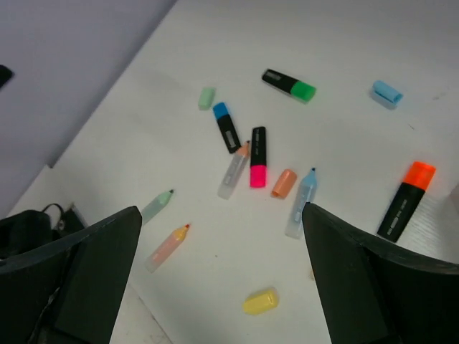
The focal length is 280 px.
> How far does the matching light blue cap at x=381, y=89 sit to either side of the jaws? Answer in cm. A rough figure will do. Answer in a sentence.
It's 22cm to the right.
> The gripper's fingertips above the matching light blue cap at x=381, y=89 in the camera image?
No.
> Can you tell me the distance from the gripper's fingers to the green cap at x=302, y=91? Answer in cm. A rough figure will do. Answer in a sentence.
The fingertips are 36cm from the green cap at x=302, y=91.
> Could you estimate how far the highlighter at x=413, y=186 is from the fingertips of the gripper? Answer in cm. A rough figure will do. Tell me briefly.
About 29cm from the highlighter at x=413, y=186.
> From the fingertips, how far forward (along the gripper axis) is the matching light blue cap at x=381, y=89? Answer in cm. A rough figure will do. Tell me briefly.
Approximately 27cm.
